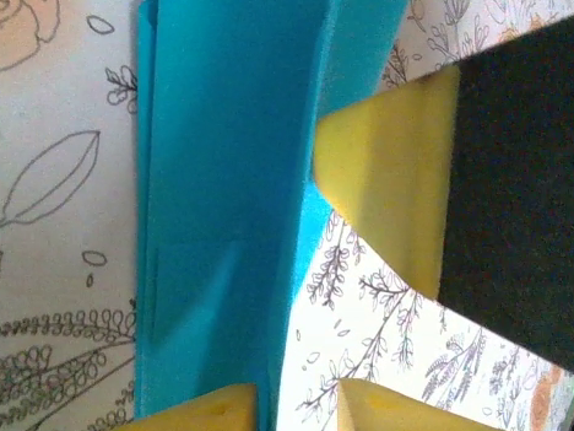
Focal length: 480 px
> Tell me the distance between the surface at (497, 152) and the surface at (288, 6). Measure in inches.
2.5 inches
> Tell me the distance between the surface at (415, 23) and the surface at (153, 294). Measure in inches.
4.9 inches
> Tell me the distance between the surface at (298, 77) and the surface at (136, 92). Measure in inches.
1.5 inches
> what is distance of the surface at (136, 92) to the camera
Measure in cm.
Around 8.9 centimetres.
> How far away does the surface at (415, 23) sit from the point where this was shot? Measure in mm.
160 millimetres from the camera.
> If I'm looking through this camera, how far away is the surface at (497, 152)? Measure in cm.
The surface at (497, 152) sits about 6.6 centimetres away.
